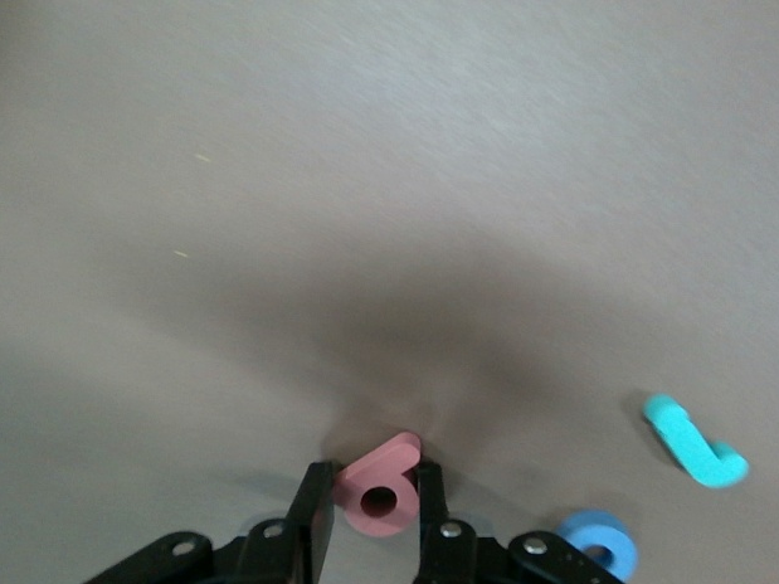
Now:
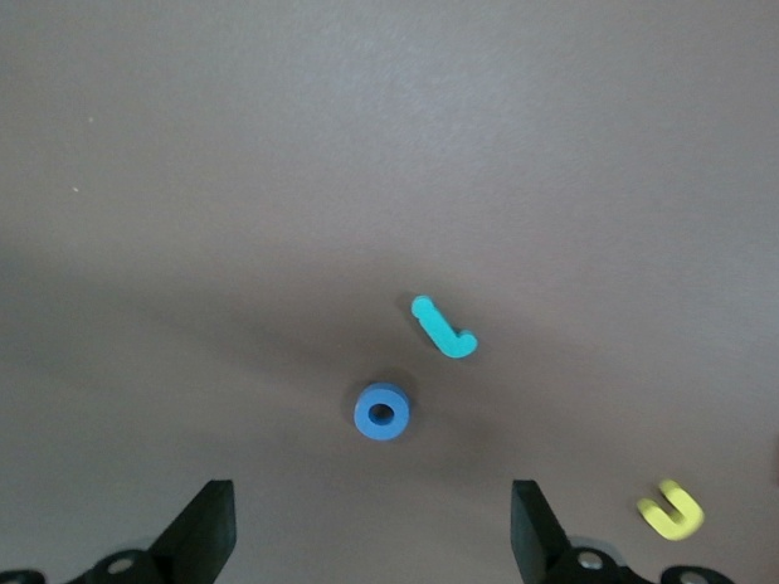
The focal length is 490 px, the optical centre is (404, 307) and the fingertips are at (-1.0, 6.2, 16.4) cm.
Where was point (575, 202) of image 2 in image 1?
out of view
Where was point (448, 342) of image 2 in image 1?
[704, 466]
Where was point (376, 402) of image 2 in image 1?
[592, 541]
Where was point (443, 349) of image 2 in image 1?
[695, 474]
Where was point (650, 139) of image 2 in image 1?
out of view
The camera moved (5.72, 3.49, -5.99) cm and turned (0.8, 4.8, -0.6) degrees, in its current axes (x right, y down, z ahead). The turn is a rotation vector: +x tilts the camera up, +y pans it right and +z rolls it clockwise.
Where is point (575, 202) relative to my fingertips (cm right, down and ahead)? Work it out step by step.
In image 1: out of view, so can't triangulate
Depth ≈ 20.6 cm
Right of the camera = (x - centre x) · depth / focal length = (575 - 404) · 20.6 / 490 = 7.2 cm
Down from the camera = (y - centre y) · depth / focal length = (202 - 307) · 20.6 / 490 = -4.4 cm
From the fingertips = (right, down, depth) - fingertips = (7.2, -4.4, 20.6) - (-1.0, 6.2, 16.4) = (8.2, -10.6, 4.2) cm
If I closed now, would that point be between the fingertips? no
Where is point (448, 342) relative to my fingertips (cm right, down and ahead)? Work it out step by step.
In image 1: (704, 466)
Lens distortion: small
Corrected for the turn = (704, 466) rotated by (-0.8, -4.8, 0.6) degrees = (650, 469)
Parallax in x = 650 - 448 = 202 px
Pixels from centre = 650 - 404 = 246 px
Depth = (focal length · move right - pixels from centre · move ahead) / parallax = (490 · 5.72 - 246 · (-5.99)) / 202 = (2802.8 - (-1473.54)) / 202 = 4276.34 / 202 = 21.2 cm
Right of the camera = (x - centre x) · depth / focal length = (448 - 404) · 21.2 / 490 = 1.9 cm
Down from the camera = (y - centre y) · depth / focal length = (342 - 307) · 21.2 / 490 = 1.5 cm
From the fingertips = (right, down, depth) - fingertips = (1.9, 1.5, 21.2) - (-1.0, 6.2, 16.4) = (2.9, -4.7, 4.8) cm
If I closed now, would that point be between the fingertips? no
